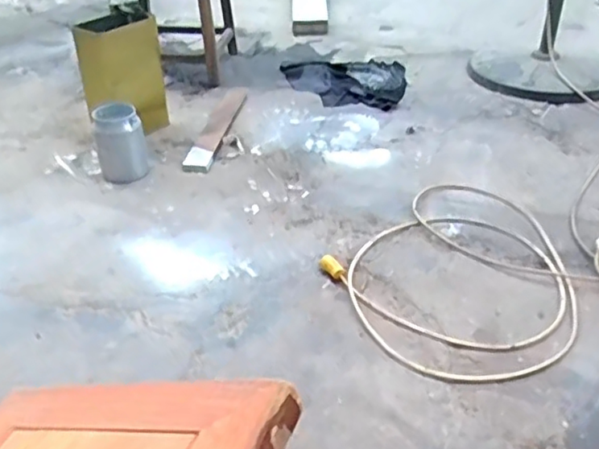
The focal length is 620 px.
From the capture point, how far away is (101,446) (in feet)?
1.119

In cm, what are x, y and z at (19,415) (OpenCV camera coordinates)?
(-17.9, 12.3, 40.0)

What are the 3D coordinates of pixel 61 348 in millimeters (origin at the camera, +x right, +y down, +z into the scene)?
(-335, 174, 877)

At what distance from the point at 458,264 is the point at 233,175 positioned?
485mm

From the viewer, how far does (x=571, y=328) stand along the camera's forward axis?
89.4 cm

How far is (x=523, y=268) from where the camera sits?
100.2cm

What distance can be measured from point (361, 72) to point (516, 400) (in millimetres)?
1092

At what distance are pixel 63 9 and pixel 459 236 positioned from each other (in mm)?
1703

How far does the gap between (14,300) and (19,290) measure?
2.4cm

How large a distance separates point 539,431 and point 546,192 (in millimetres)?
578

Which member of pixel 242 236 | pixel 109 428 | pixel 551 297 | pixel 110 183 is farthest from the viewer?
pixel 110 183

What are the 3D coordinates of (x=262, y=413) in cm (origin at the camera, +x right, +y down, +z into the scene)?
(-1.9, 9.6, 31.5)

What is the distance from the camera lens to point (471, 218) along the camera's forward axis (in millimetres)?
1127

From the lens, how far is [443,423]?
0.772 meters

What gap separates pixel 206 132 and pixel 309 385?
72.5 centimetres

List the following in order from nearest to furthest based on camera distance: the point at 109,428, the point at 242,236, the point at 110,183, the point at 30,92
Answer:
the point at 109,428
the point at 242,236
the point at 110,183
the point at 30,92

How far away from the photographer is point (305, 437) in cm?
77.3

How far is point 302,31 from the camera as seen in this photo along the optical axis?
1.954 metres

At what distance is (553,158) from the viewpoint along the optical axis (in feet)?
4.343

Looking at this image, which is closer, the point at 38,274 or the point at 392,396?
the point at 392,396

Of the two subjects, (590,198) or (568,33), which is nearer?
(590,198)

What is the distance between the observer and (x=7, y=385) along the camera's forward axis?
0.824 metres

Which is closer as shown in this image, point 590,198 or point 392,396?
point 392,396
